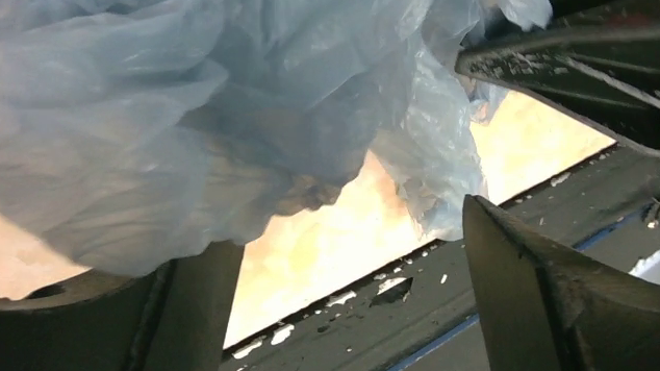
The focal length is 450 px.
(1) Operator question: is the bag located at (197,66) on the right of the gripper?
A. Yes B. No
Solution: B.
